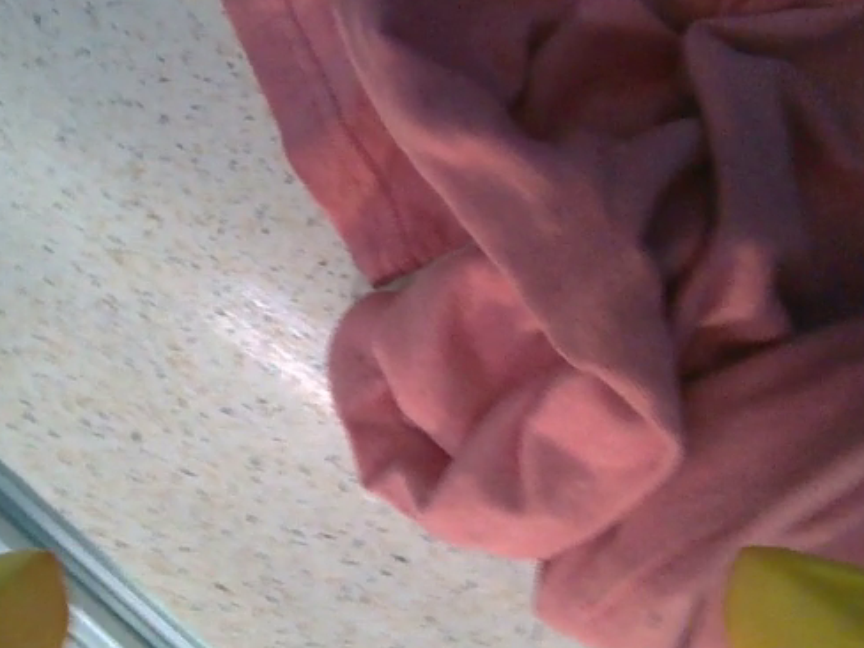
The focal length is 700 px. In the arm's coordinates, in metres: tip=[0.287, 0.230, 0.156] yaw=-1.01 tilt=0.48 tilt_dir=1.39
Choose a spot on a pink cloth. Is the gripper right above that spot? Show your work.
Pink cloth: at (625, 71)
Going straight down, the gripper lands at: (508, 426)
Error right in the image ≈ 0.023 m
Error up in the image ≈ 0.085 m
Image right, in the arm's axes = (cos(yaw), sin(yaw)) = (cos(-1.01), sin(-1.01)) = (0.532, -0.847)
Image up, in the arm's axes = (-sin(yaw), cos(yaw)) = (0.847, 0.532)
Move = error right * image right + error up * image up = 0.023 * (0.532, -0.847) + 0.085 * (0.847, 0.532) = (0.084, 0.026) m
Target = tip + move = (0.287, 0.230) + (0.084, 0.026) = (0.371, 0.256) m
Distance to move = sqrt(0.084^2 + 0.026^2) = 0.088 m
Lined up (within 0.02 m)? 0.088 >= 0.02, so no
